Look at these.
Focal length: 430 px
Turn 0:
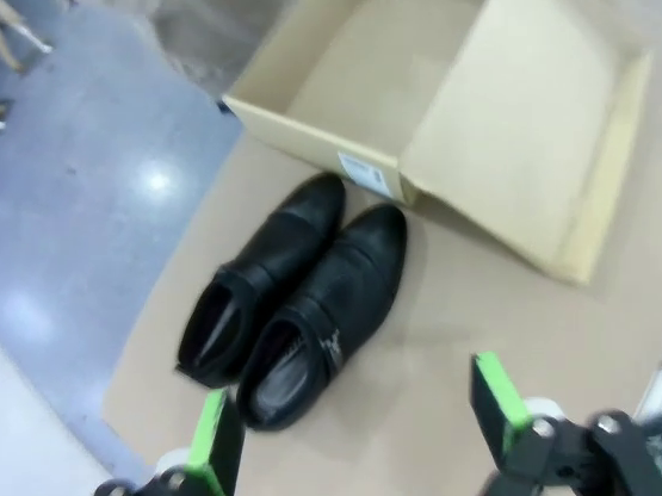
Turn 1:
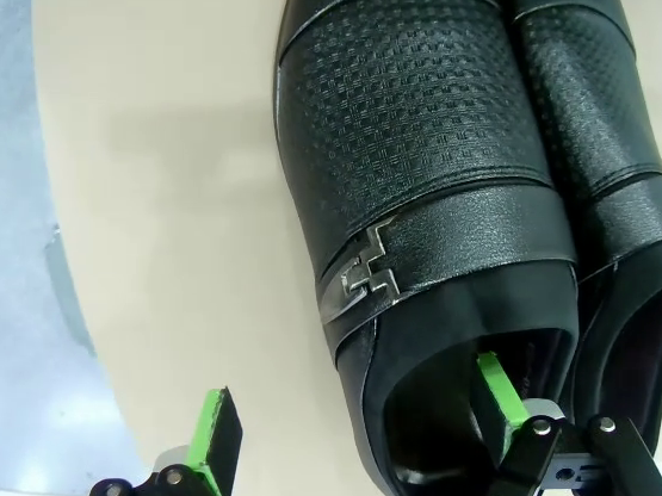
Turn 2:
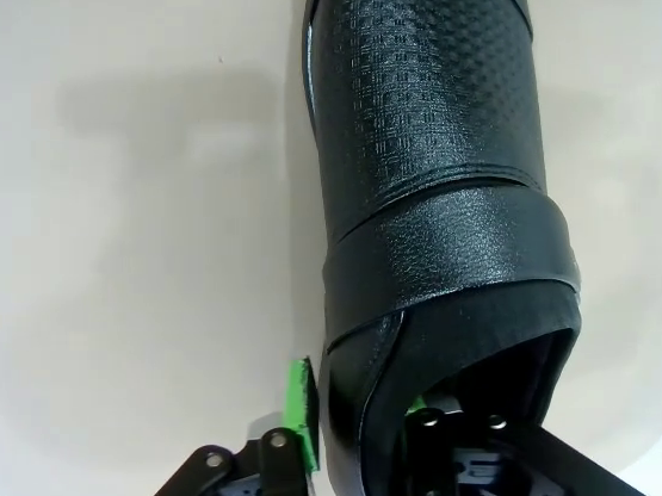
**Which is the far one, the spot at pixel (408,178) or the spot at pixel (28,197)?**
The spot at pixel (28,197).

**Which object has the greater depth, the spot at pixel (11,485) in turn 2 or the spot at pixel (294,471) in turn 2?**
The spot at pixel (11,485) in turn 2.

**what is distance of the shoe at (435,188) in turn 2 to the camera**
Roughly 9.8 centimetres.

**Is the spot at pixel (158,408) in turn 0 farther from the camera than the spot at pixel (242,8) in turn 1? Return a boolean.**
True

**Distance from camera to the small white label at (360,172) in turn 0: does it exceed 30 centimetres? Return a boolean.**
True

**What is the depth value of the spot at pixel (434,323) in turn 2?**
Roughly 9.1 centimetres.

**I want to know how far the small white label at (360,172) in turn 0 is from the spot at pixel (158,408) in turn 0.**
Roughly 40.4 centimetres.

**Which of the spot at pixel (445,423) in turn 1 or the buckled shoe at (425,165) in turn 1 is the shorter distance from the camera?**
The buckled shoe at (425,165) in turn 1.

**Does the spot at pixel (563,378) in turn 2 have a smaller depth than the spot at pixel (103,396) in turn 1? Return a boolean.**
True

